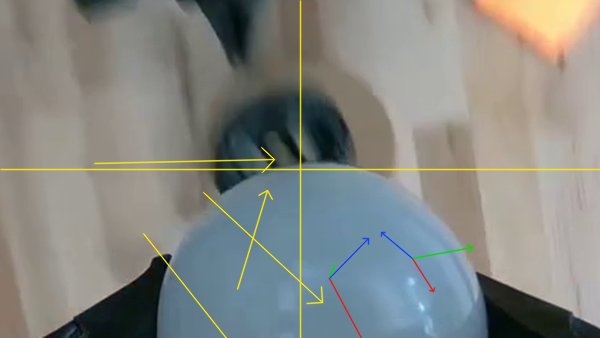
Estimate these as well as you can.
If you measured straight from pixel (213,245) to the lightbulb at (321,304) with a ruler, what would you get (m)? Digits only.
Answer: 0.020
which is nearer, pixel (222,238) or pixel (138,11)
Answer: pixel (222,238)
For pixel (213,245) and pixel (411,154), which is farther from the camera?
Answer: pixel (411,154)
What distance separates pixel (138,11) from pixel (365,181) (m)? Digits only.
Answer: 0.357
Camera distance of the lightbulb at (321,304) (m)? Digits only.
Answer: 0.074
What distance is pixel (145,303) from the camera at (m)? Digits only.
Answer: 0.078
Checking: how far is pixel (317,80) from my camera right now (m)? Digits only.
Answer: 0.363
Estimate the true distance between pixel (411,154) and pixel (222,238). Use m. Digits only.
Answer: 0.317
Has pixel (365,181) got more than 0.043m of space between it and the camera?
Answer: Yep
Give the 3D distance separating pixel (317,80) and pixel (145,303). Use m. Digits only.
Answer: 0.301
